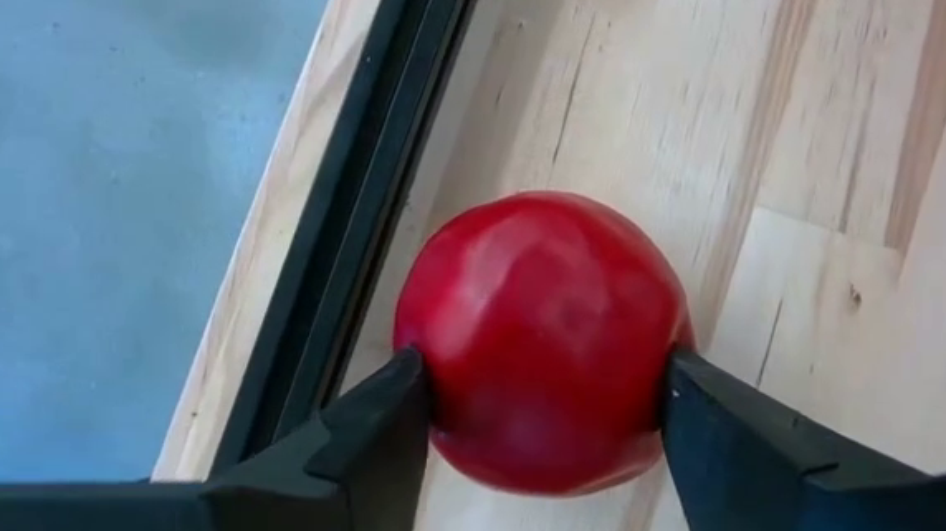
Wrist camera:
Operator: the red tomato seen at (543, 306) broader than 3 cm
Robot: Yes
